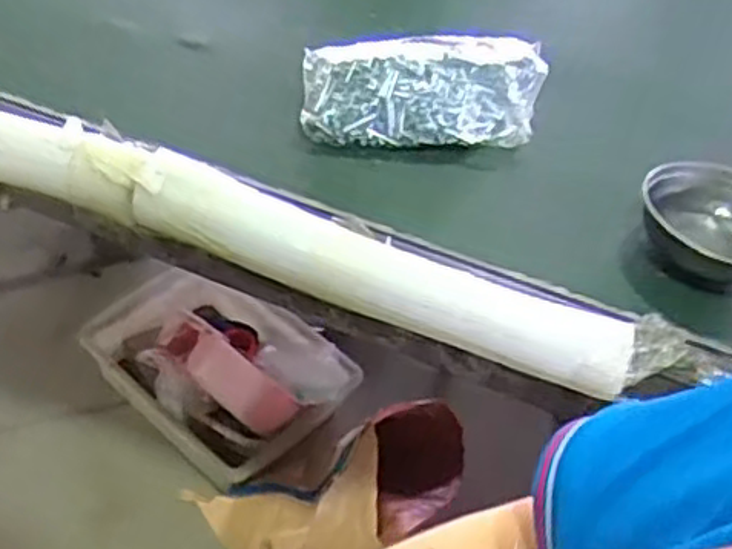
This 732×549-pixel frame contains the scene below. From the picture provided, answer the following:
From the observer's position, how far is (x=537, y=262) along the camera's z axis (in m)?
1.029

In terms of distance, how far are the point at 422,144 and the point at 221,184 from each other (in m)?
0.257

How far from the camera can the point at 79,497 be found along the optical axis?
160.4cm

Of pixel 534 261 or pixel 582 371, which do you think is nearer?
pixel 582 371

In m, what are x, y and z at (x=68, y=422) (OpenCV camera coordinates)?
(-0.601, 0.300, 1.670)

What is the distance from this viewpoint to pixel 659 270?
36.05 inches

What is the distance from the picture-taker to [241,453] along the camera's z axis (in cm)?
164.6

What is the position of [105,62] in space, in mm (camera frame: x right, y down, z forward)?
(-315, -257, 1020)

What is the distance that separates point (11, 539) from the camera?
1.535 meters

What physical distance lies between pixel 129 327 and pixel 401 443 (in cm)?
70.3

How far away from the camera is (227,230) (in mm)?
837

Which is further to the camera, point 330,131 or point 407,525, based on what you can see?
point 407,525

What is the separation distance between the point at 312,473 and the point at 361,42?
876mm

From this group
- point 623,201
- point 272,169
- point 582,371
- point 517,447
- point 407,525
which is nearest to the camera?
point 582,371

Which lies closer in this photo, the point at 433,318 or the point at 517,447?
the point at 433,318

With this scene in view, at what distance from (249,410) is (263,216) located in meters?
0.883

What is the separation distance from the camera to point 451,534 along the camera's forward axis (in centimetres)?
41.2

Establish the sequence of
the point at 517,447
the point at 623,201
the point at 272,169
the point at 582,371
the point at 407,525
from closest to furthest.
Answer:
the point at 582,371
the point at 272,169
the point at 623,201
the point at 407,525
the point at 517,447

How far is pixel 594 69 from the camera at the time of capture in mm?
1426

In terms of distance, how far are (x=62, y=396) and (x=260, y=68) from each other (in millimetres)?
1007

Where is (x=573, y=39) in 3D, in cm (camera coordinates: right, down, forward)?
(32.4, -37.6, 146.6)

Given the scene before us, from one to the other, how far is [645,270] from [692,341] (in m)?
0.110

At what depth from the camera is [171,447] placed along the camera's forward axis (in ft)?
5.578
